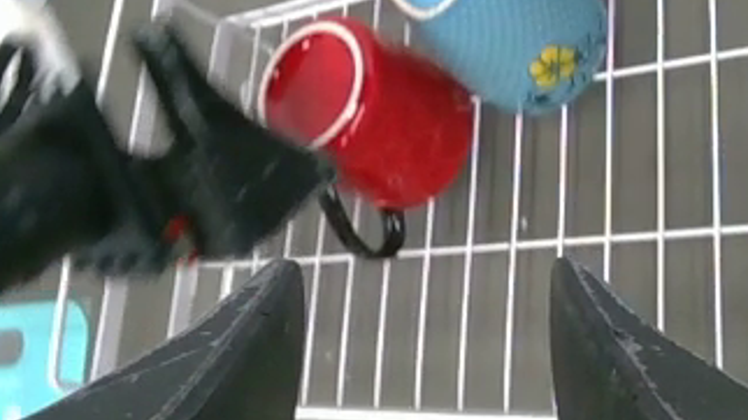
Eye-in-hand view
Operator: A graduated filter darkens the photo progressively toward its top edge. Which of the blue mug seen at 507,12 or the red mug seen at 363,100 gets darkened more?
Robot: The blue mug
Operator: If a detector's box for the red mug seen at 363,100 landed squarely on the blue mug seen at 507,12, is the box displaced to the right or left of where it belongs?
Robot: Right
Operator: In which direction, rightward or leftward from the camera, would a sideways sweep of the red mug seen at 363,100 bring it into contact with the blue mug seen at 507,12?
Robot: Rightward
